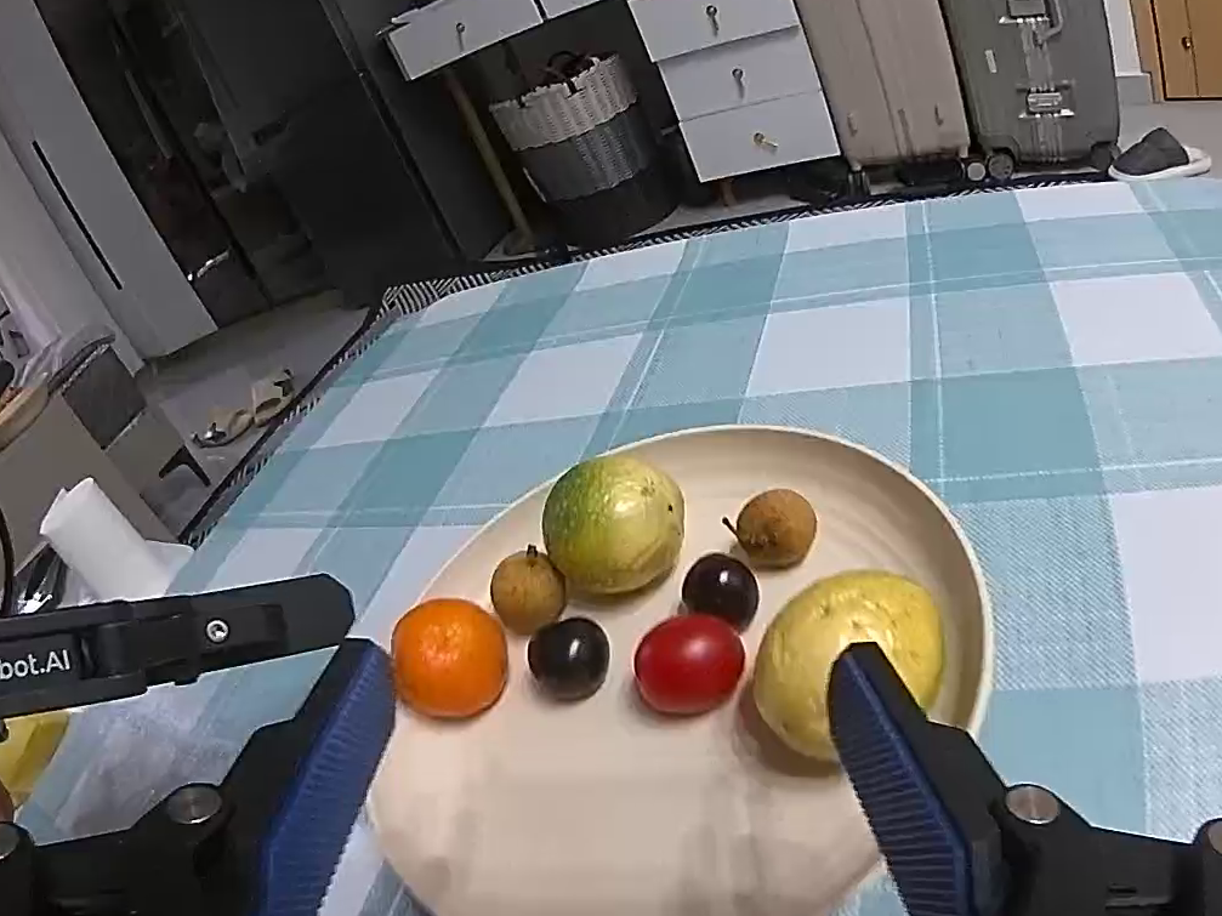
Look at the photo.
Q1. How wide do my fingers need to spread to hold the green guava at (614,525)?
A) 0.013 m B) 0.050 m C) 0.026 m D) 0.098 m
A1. B

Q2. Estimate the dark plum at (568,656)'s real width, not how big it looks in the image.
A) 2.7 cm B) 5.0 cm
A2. A

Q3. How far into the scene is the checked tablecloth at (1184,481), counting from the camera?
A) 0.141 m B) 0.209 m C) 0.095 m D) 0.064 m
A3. B

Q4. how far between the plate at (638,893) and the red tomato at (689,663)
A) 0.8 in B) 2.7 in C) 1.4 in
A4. B

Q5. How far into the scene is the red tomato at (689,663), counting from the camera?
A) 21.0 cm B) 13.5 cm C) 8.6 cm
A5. A

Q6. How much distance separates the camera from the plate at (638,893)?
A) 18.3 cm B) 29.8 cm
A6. A

